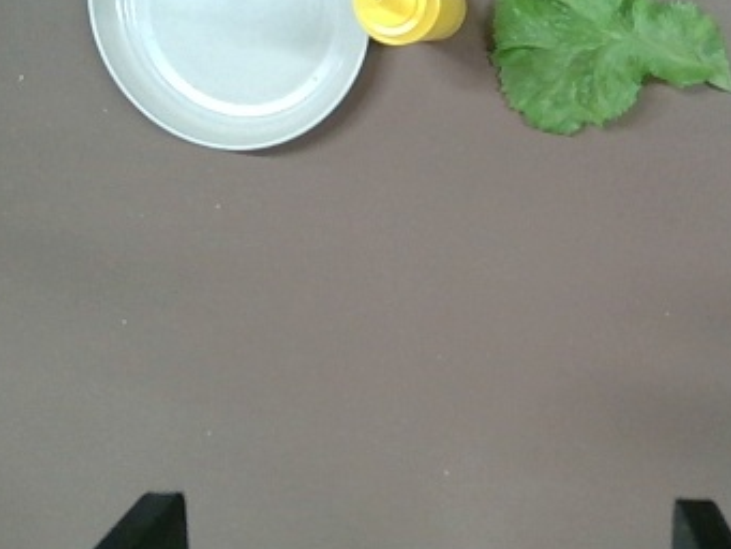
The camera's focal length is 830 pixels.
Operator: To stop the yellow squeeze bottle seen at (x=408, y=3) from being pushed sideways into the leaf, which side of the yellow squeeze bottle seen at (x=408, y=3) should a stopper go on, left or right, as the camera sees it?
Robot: right
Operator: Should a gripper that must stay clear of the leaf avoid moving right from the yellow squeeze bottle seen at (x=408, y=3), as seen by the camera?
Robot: yes
